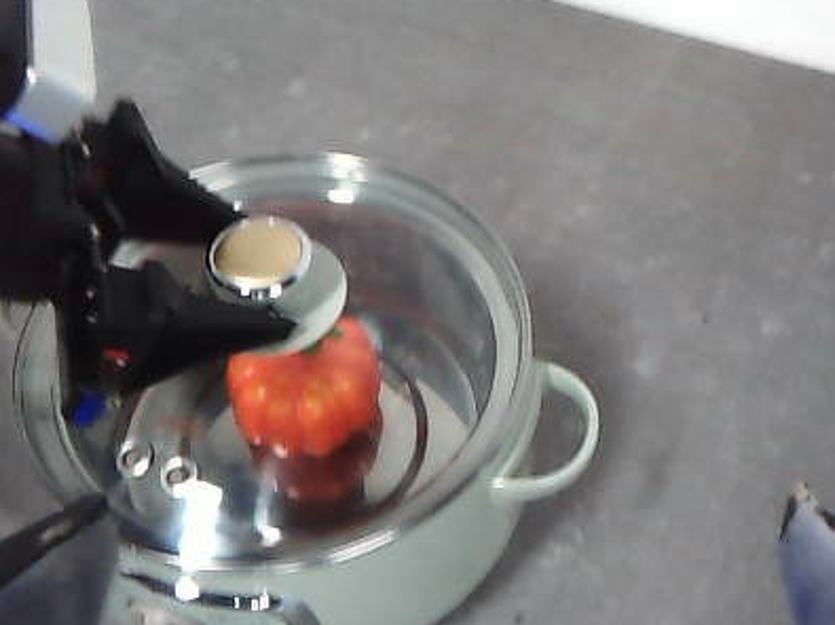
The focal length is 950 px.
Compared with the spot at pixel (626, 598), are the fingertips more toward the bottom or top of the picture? top
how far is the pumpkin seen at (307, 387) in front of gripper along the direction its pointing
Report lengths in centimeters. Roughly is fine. 31
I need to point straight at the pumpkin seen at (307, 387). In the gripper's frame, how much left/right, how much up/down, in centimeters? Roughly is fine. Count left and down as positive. (7, 12)
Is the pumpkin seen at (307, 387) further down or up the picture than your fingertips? up
